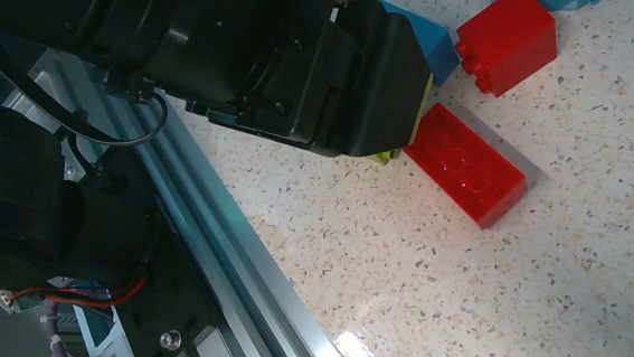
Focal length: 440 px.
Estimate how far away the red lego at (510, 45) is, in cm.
23.4
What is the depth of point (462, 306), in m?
0.22
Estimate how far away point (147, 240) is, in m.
0.31
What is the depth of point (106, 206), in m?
0.28
